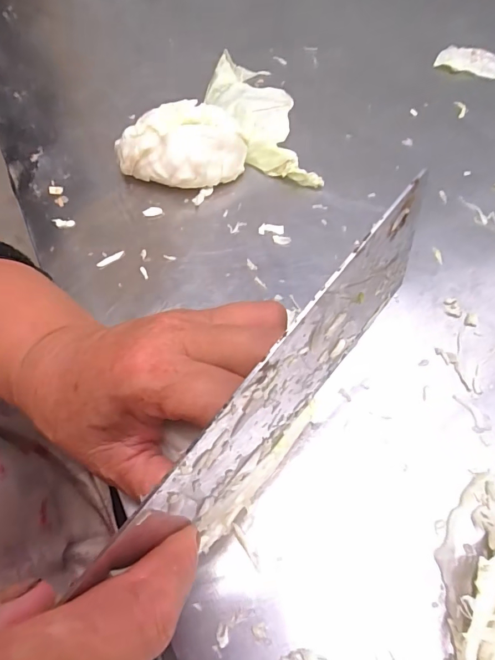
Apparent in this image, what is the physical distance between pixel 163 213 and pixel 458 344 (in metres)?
0.213

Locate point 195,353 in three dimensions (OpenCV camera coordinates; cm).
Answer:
(-2.0, 0.9, 16.4)

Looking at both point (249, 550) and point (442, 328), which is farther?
point (442, 328)

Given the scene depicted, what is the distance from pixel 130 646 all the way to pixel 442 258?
26.8cm

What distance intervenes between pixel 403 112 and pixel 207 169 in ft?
0.631

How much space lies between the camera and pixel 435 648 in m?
0.172

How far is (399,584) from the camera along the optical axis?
185mm

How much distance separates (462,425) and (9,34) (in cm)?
56.6

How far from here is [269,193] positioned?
1.022ft

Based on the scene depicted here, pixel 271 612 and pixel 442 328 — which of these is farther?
pixel 442 328

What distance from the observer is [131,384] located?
0.155 m

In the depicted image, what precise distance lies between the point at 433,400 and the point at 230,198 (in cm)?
19.5

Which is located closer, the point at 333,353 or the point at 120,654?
the point at 120,654

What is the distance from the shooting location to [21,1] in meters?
0.494

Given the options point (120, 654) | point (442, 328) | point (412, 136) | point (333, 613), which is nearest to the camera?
point (120, 654)

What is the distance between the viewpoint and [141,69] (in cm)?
38.4

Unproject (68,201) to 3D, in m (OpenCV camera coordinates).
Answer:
(-0.133, -0.096, 0.310)

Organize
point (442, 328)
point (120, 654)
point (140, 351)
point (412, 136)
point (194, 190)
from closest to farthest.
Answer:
point (120, 654)
point (140, 351)
point (442, 328)
point (194, 190)
point (412, 136)

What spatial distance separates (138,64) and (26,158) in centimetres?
14.4

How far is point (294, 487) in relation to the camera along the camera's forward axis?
20.4 centimetres

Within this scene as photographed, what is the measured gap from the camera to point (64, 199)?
31.1 centimetres

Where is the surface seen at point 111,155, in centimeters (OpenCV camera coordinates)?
(-10.9, -14.0, 33.3)

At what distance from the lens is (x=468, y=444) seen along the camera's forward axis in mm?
214
